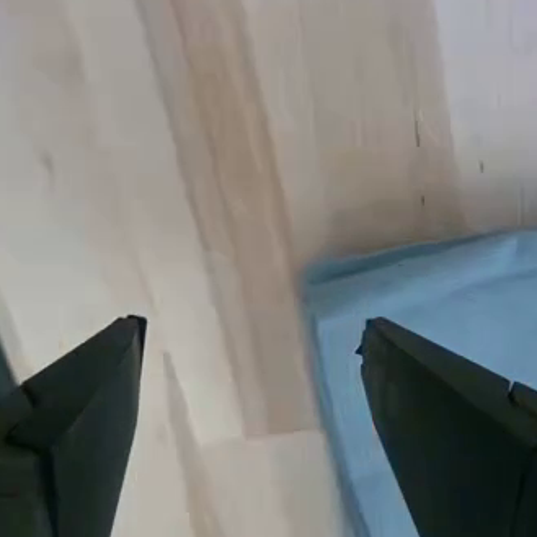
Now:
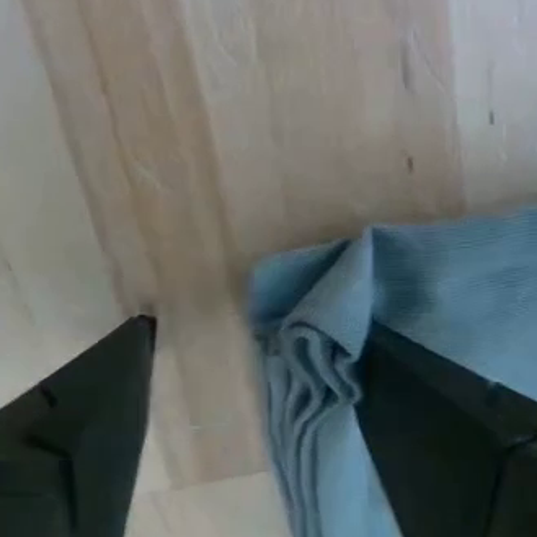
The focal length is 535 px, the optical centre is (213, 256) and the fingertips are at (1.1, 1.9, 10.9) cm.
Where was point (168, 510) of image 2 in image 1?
[241, 459]
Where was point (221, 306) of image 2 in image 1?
[289, 291]
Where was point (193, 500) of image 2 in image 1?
[262, 451]
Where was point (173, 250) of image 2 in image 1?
[253, 257]
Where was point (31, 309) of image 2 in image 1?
[152, 292]
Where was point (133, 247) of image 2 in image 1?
[225, 253]
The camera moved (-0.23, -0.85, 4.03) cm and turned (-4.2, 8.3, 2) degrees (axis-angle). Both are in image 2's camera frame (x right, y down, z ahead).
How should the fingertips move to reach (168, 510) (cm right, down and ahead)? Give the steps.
Match in image 1: (241, 459)
Lens distortion: small
Corrected for the turn = (241, 459) rotated by (4.2, -8.3, -2) degrees = (170, 416)
Parallax in y = 416 - 510 = -94 px
Pixels from centre = 416 - 256 = 160 px
Depth = (focal length * move down - pixels from centre * move ahead) / parallax = (535 * (-0.85) - 160 * 4.03) / (-94) = (-454.75 - 644.8) / (-94) = -1099.55 / (-94) = 11.7 cm
Right of the camera = (x - centre x) * depth / focal length = (168 - 213) * 11.7 / 535 = -1.0 cm
Down from the camera = (y - centre y) * depth / focal length = (510 - 256) * 11.7 / 535 = 5.6 cm
From the fingertips = (right, down, depth) - fingertips = (-1.0, 5.6, 11.7) - (1.1, 1.9, 10.9) = (-2.1, 3.7, 0.8) cm
Between the fingers? no
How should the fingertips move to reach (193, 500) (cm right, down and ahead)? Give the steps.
Match in image 1: (262, 451)
Lens distortion: small
Corrected for the turn = (262, 451) rotated by (4.2, -8.3, -2) degrees = (190, 407)
Parallax in y = 407 - 500 = -93 px
Pixels from centre = 407 - 256 = 151 px
Depth = (focal length * move down - pixels from centre * move ahead) / parallax = (535 * (-0.85) - 151 * 4.03) / (-93) = (-454.75 - 608.53) / (-93) = -1063.28 / (-93) = 11.4 cm
Right of the camera = (x - centre x) * depth / focal length = (193 - 213) * 11.4 / 535 = -0.4 cm
Down from the camera = (y - centre y) * depth / focal length = (500 - 256) * 11.4 / 535 = 5.2 cm
From the fingertips = (right, down, depth) - fingertips = (-0.4, 5.2, 11.4) - (1.1, 1.9, 10.9) = (-1.5, 3.3, 0.5) cm
Between the fingers? no
